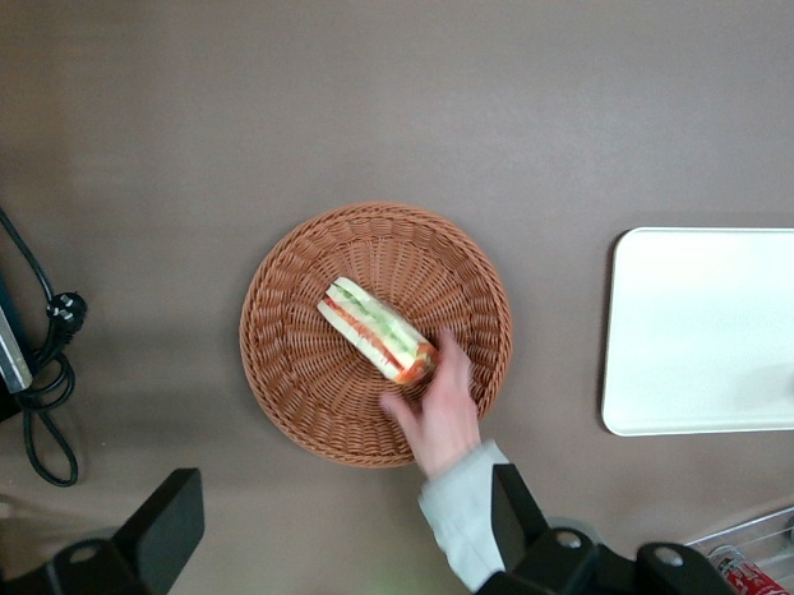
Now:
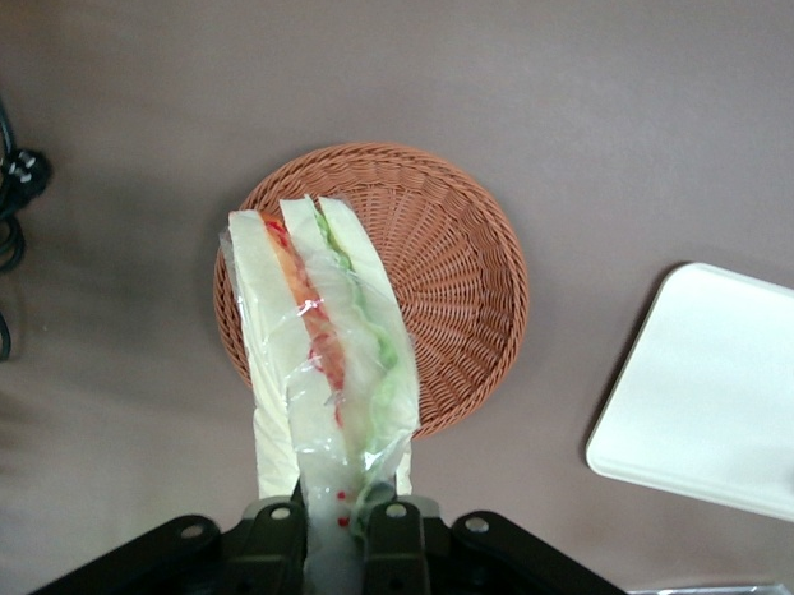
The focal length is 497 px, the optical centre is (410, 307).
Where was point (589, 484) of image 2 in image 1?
[617, 450]
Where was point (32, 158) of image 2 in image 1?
[70, 299]
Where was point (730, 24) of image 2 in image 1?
[591, 42]
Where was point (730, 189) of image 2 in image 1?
[641, 162]
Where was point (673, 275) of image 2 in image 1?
[620, 242]
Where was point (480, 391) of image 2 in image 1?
[491, 387]
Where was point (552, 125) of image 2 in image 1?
[481, 154]
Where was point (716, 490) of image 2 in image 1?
[731, 422]
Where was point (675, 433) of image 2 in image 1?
[675, 379]
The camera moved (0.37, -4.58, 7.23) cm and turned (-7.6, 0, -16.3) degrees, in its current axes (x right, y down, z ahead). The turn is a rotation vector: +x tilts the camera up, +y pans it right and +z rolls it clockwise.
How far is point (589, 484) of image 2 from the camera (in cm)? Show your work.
Match in image 1: (617, 450)
Lens distortion: small
With the camera's turn undone = (617, 450) rotated by (7.6, 0, 16.3) degrees = (572, 432)
Parallax in y = 432 - 484 = -52 px
Pixels from centre = 432 - 307 = 125 px
Depth = (focal length * move down - pixels from centre * move ahead) / parallax = (497 * (-4.58) - 125 * 7.23) / (-52) = (-2276.26 - 903.75) / (-52) = -3180.01 / (-52) = 61.2 cm
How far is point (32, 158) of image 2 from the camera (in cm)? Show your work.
Match in image 1: (70, 299)
Lens distortion: small
With the camera's turn undone = (70, 299) rotated by (7.6, 0, 16.3) degrees = (88, 135)
Parallax in x = 88 - 32 = 56 px
Pixels from centre = 88 - 410 = -322 px
Depth = (focal length * move right - pixels from centre * move ahead) / parallax = (497 * 0.37 - (-322) * 7.23) / 56 = (183.89 - (-2328.06)) / 56 = 2511.95 / 56 = 44.9 cm
